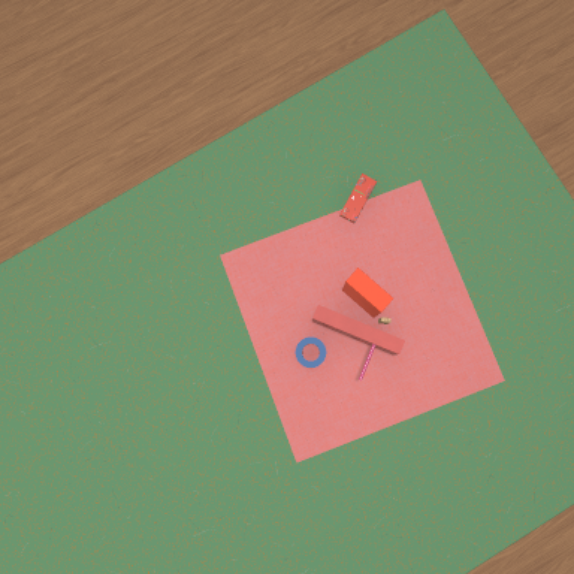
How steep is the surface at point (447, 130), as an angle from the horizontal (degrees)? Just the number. 0
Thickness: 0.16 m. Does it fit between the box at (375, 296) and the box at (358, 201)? No
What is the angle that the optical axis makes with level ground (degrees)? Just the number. 82
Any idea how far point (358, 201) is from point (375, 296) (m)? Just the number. 0.23
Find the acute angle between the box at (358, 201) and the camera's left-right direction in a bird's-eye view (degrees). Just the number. 61
